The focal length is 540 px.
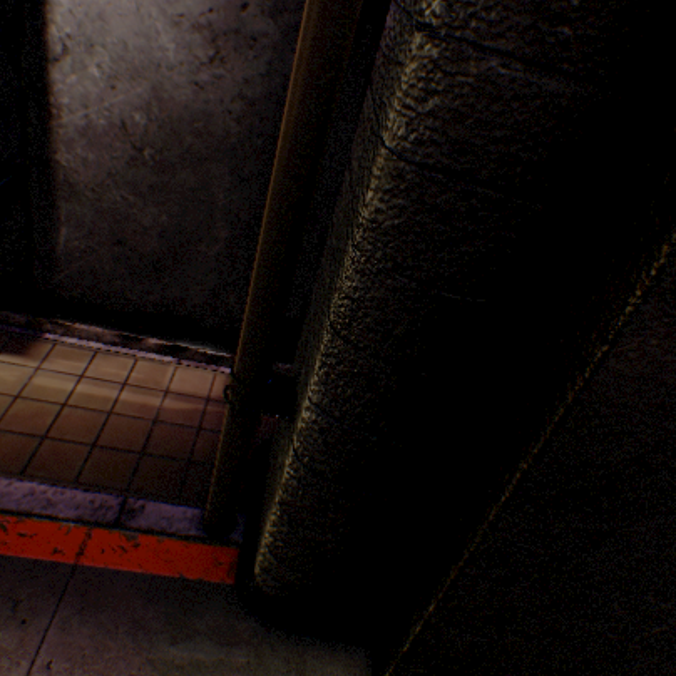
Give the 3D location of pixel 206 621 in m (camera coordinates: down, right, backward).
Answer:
(1.67, -0.78, -3.30)

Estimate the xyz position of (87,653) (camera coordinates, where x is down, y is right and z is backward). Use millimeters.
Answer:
(1688, -1349, -3032)

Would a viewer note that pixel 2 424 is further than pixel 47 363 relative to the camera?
No

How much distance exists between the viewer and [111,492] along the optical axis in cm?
378

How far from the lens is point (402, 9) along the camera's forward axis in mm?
2046

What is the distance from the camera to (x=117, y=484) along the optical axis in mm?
3841

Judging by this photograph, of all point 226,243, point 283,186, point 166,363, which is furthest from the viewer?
point 166,363

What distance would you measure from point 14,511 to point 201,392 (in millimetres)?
1607

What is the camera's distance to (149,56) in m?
3.59

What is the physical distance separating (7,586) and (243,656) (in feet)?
4.60

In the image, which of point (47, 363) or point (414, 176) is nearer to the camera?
point (414, 176)

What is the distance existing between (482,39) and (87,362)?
4205mm

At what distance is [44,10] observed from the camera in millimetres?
3430

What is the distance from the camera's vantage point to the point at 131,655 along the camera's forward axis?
3.08 meters

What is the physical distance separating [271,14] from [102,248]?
7.54 feet

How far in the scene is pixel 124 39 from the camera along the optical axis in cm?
352

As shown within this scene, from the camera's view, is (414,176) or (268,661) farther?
(268,661)

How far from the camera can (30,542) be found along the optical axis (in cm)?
341

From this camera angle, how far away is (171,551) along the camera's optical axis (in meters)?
3.58

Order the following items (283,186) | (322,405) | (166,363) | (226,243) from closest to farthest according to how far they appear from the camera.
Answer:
1. (283,186)
2. (322,405)
3. (226,243)
4. (166,363)

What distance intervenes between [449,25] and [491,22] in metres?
0.12

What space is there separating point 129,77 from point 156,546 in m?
3.17

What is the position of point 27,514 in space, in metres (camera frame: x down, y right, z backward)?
(1.11, -1.98, -3.54)
